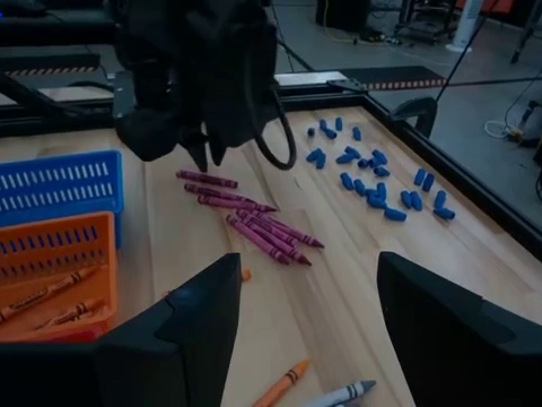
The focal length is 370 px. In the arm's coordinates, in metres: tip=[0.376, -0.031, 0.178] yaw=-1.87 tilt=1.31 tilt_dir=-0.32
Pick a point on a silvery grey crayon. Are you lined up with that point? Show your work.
Silvery grey crayon: at (351, 391)
Where the gripper would land if lowered straight down: below the picture
Error right in the picture ≈ 0.054 m
Error up in the picture ≈ 0.058 m
Picture right, in the arm's axes = (cos(yaw), sin(yaw)) = (cos(-1.87), sin(-1.87)) = (-0.295, -0.956)
Picture up, in the arm's axes = (-sin(yaw), cos(yaw)) = (0.956, -0.295)
Move = error right · picture right + error up · picture up = 0.054 · (-0.295, -0.956) + 0.058 · (0.956, -0.295) = (0.040, -0.069) m
Target = tip + move = (0.376, -0.031) + (0.040, -0.069) = (0.416, -0.100) m
Distance to move = √(0.040² + (-0.069)²) = 0.080 m
Lined up (within 0.02 m)? 0.080 ≥ 0.02, so no
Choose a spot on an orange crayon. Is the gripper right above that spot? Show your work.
Orange crayon: at (7, 312)
Where the gripper would land if lowered straight down: below the picture
Error right in the picture ≈ -0.217 m
Error up in the picture ≈ 0.110 m
Picture right, in the arm's axes = (cos(yaw), sin(yaw)) = (cos(-1.87), sin(-1.87)) = (-0.295, -0.956)
Picture up, in the arm's axes = (-sin(yaw), cos(yaw)) = (0.956, -0.295)
Move = error right · picture right + error up · picture up = -0.217 · (-0.295, -0.956) + 0.110 · (0.956, -0.295) = (0.169, 0.175) m
Target = tip + move = (0.376, -0.031) + (0.169, 0.175) = (0.545, 0.144) m
Distance to move = √(0.169² + 0.175²) = 0.243 m
Lined up (within 0.02 m)? 0.243 ≥ 0.02, so no
